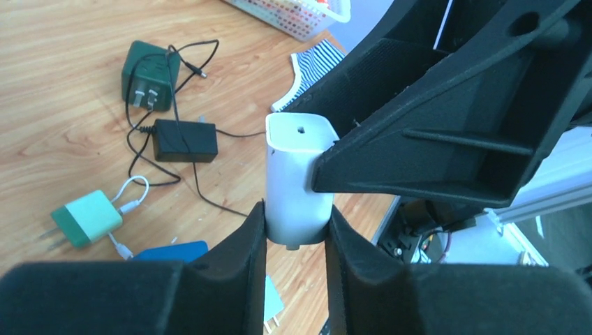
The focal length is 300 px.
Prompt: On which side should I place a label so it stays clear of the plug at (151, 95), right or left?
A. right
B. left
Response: A.

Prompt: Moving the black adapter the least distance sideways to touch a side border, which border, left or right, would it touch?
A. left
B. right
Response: A.

